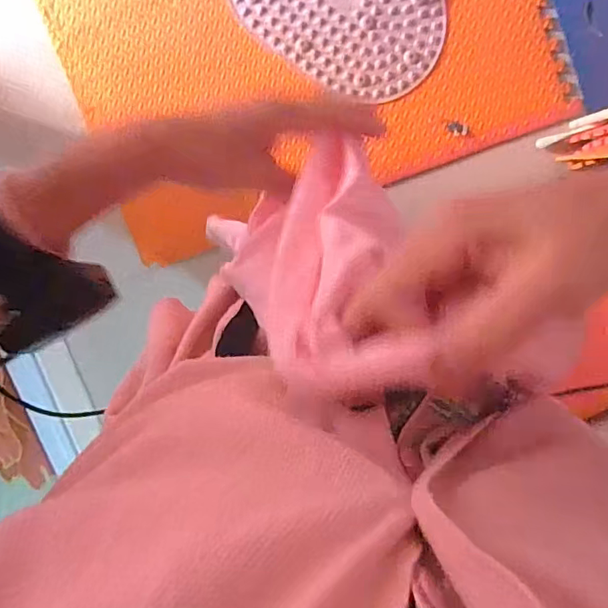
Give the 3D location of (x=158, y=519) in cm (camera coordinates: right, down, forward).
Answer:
(-5.1, 7.6, 19.0)

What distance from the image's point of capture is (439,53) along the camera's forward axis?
128.2 centimetres

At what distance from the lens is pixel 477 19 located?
1.277m

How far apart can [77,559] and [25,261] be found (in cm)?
19.2

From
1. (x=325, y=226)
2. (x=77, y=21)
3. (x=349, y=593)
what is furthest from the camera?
(x=77, y=21)

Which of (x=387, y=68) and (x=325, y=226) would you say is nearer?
(x=325, y=226)

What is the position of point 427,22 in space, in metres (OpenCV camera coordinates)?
(0.313, -0.710, 1.263)

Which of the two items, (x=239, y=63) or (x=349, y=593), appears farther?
(x=239, y=63)

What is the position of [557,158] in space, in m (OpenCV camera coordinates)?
(0.661, -0.382, 1.319)

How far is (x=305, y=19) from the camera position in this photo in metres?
1.264

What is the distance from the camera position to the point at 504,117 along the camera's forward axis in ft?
4.345

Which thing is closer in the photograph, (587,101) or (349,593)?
(349,593)

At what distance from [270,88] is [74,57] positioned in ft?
1.599

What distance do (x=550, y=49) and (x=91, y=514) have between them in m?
1.496

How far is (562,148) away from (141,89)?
107.8cm

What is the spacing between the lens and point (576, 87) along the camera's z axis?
1309 millimetres

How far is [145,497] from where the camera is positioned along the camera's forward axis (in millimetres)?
208

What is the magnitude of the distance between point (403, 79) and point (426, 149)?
7.29 inches

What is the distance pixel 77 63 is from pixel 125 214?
38.2cm

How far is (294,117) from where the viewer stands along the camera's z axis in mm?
320

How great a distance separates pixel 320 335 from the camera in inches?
8.90

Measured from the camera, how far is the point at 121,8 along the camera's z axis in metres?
1.257

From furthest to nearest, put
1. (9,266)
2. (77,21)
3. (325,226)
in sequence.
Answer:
(77,21)
(9,266)
(325,226)
